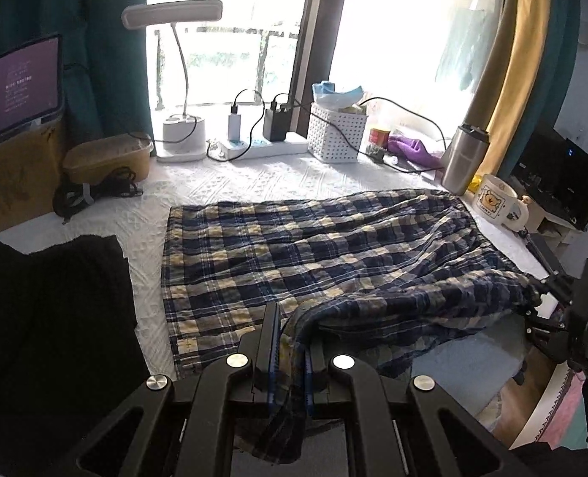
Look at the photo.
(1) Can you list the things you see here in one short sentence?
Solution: There is a checked cloth, a black cloth, a lamp, a plastic container, a power strip with chargers, a tissue box, a metallic tumbler, a mug, a lit screen and robot grippers.
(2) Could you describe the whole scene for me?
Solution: A dark plaid cloth is spread over a white textured tabletop in front of bright windows, with part of it bunched up near a black gripper at the front. Along the back are a lamp, plugged-in chargers, a tissue box, a tumbler and a mug, while a lit screen and a black cloth are on the left. Teal and yellow curtains frame the windows, and another black robotic gripper reaches in from the right.
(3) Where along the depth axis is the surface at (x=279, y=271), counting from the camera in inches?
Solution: I'd estimate 10.9 in.
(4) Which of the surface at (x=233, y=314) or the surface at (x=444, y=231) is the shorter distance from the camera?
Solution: Looks like the surface at (x=233, y=314).
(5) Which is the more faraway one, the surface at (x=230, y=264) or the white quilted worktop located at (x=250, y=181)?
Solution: It would be the white quilted worktop located at (x=250, y=181).
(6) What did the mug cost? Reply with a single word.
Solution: Unknown
